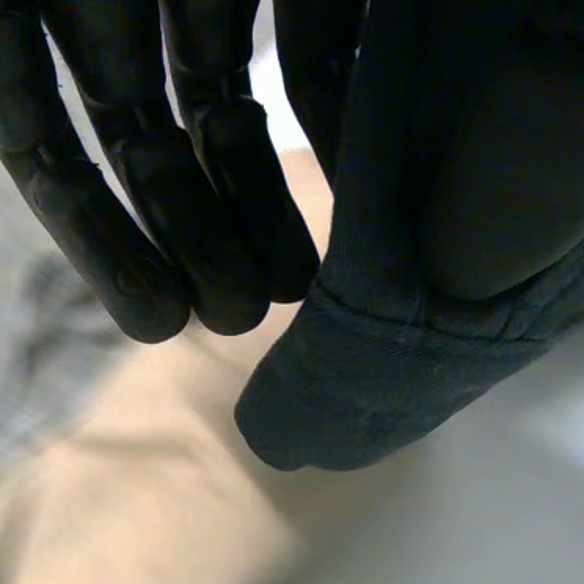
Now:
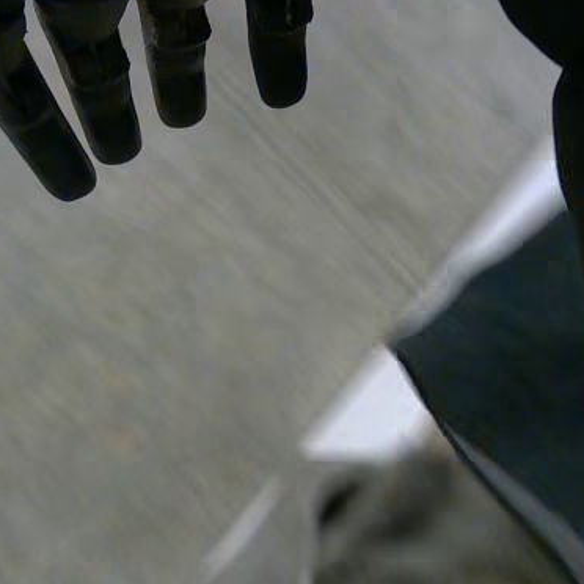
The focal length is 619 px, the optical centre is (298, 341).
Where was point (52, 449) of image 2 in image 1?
out of view
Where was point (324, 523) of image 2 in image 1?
[36, 294]
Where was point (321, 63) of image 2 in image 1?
out of view
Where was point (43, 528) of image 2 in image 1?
out of view
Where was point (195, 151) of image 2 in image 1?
out of view
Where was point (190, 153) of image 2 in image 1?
out of view
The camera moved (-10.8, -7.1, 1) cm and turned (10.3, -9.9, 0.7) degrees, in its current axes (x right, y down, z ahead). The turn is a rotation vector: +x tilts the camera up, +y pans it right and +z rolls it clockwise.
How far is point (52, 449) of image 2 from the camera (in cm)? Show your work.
Same point in image 1: out of view, so can't triangulate
Estimated depth ≈ 55.9 cm
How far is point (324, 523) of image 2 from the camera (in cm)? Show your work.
Same point in image 1: (36, 294)
Lens distortion: small
Corrected for the turn = (36, 294) rotated by (-10.3, 9.9, -0.7) degrees = (154, 408)
Parallax in x = 154 - 324 = -170 px
Pixels from centre = 154 - 298 = -144 px
Depth = (focal length × move right - pixels from centre × move ahead) / parallax = (619 × (-10.8) - (-144) × 1) / (-170) = (-6685.2 - (-144)) / (-170) = -6541.2 / (-170) = 38.5 cm
